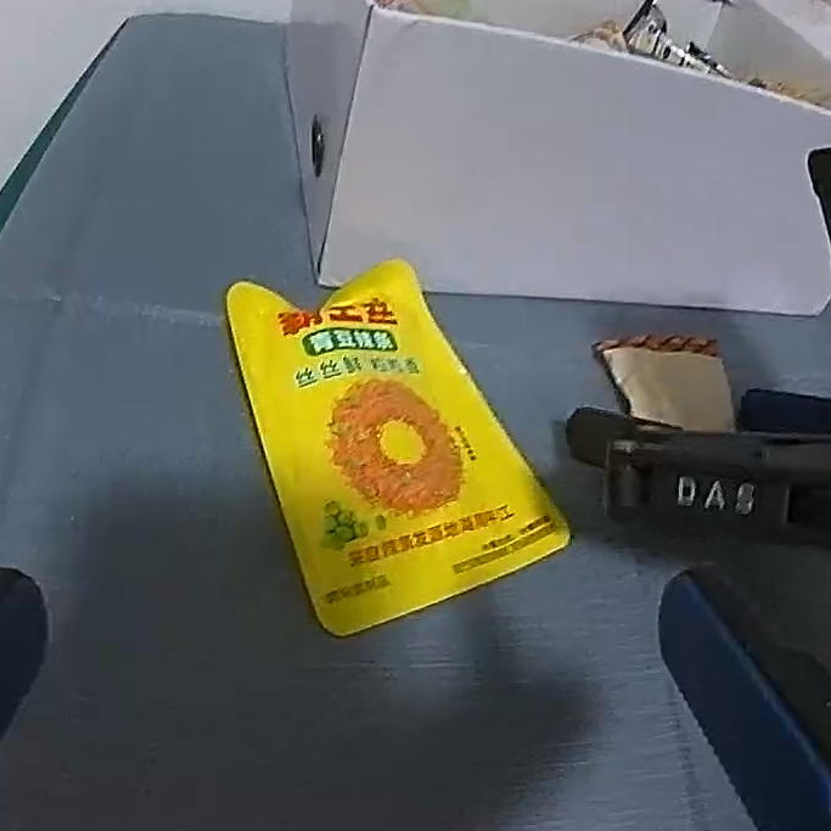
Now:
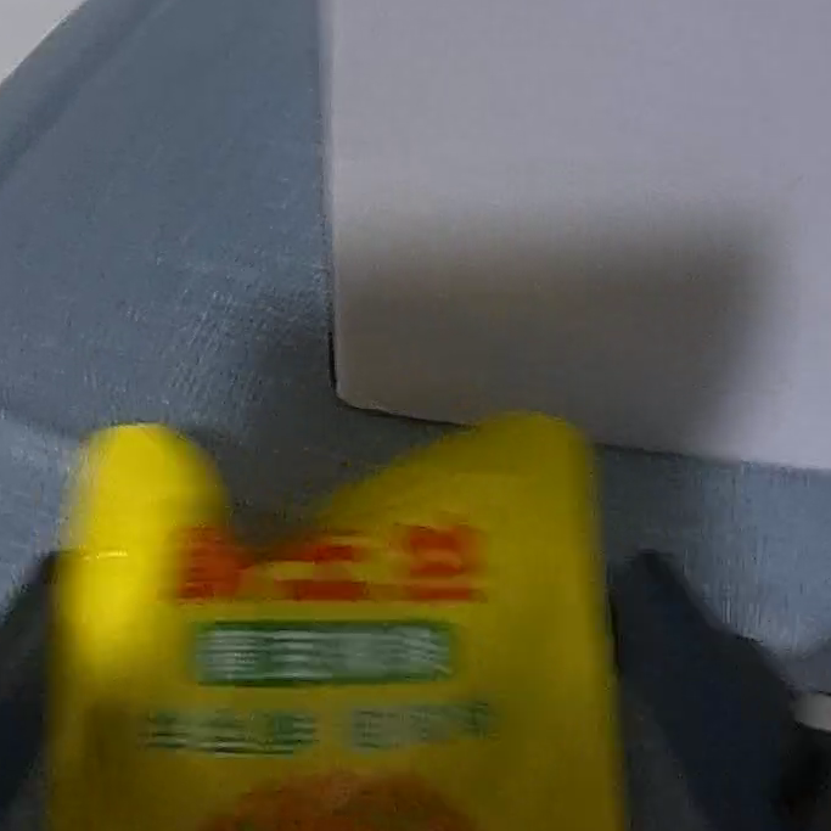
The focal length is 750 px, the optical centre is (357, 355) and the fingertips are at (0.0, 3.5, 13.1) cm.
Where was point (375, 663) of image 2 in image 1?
[371, 342]
